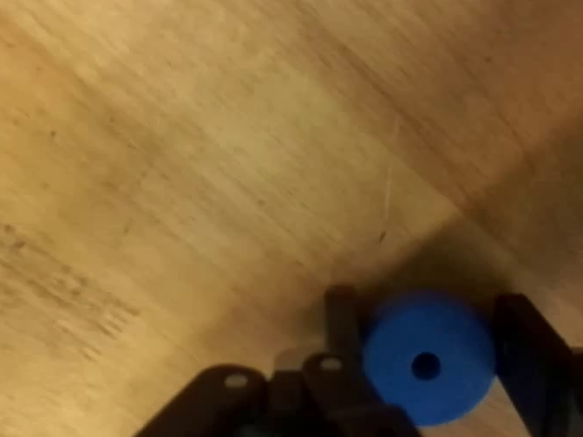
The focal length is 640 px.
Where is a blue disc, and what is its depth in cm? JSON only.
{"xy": [431, 344], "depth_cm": 16.0}
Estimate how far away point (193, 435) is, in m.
0.10
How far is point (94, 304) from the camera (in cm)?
17.6
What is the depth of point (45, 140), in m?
0.16
